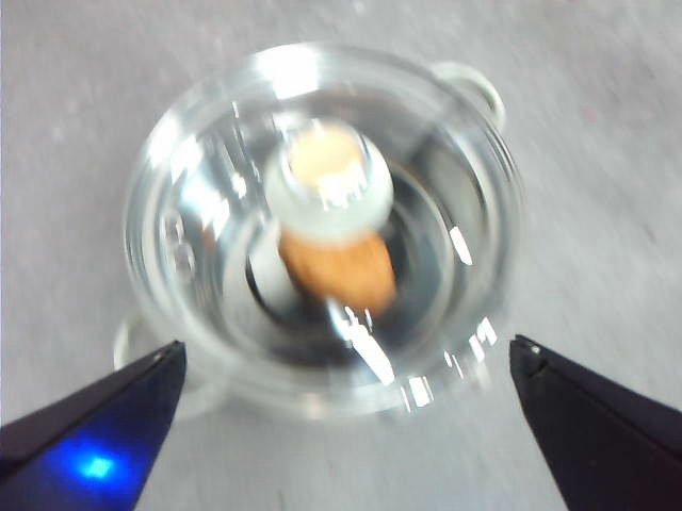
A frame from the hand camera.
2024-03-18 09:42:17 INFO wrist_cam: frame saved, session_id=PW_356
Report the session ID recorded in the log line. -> The session ID is PW_356.
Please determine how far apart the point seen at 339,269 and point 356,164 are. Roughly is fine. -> 11 centimeters
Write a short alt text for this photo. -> Lidded pot with an orange item inside, on a grey surface
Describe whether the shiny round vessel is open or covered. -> It is covered with a clear lid.
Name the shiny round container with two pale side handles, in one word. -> Pot
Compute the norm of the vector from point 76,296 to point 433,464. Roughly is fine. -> 33 centimeters
